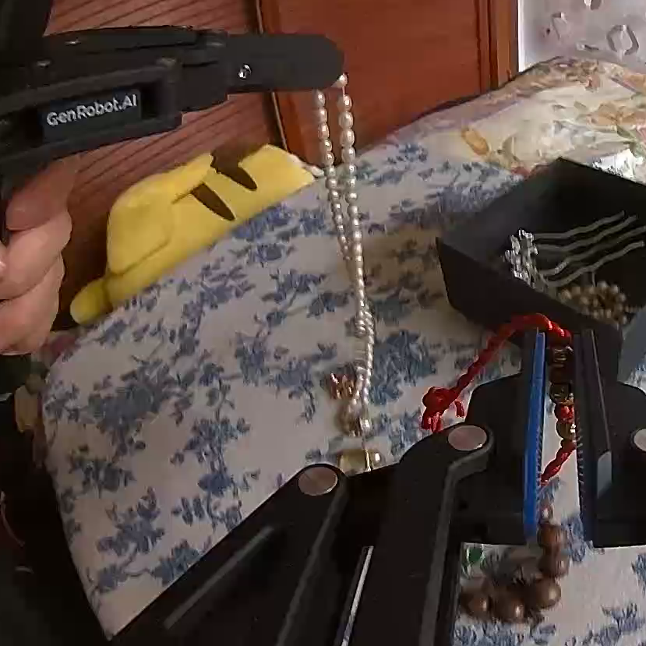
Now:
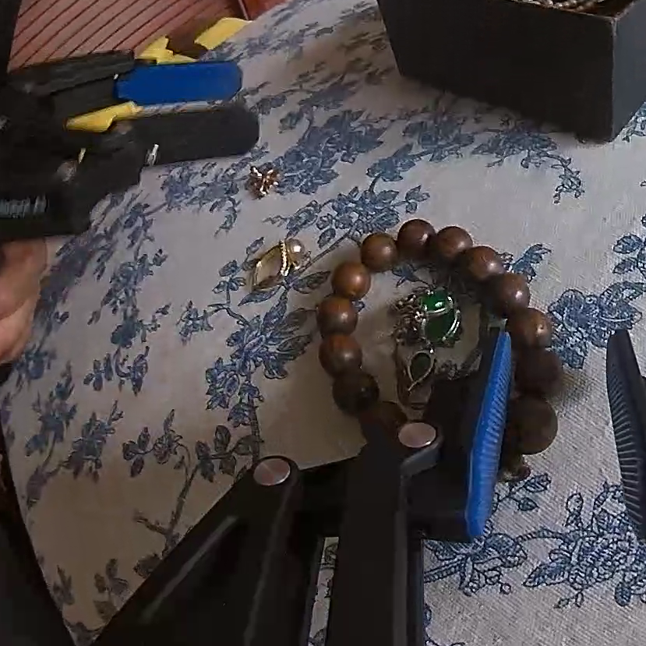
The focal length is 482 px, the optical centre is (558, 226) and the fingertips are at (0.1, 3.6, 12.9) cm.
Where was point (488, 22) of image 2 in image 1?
[521, 297]
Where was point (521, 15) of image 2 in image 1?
[549, 303]
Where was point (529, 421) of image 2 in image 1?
[546, 595]
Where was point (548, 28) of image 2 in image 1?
[571, 320]
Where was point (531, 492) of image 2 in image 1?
[544, 635]
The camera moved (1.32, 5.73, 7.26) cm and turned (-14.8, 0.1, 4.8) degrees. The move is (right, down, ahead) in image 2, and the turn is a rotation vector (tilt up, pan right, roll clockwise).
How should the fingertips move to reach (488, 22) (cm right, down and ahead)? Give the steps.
Same point in image 1: (521, 297)
Lens distortion: too large to triangulate
Depth by eye ~ 17.7 cm
Right of the camera ~ -2.8 cm
Down from the camera ~ -8.0 cm
Offset = (right, down, depth) - fingertips = (-2.8, -8.0, 17.7) - (0.1, 3.6, 12.9) = (-2.9, -11.6, 4.8) cm
Is that point where the fingertips would close? no
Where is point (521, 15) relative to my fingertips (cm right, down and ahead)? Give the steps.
Same point in image 1: (549, 303)
Lens distortion: too large to triangulate
Depth by eye ~ 16.6 cm
Right of the camera ~ -1.4 cm
Down from the camera ~ -7.8 cm
Offset = (right, down, depth) - fingertips = (-1.4, -7.8, 16.6) - (0.1, 3.6, 12.9) = (-1.5, -11.4, 3.7) cm
Is that point where the fingertips would close? no
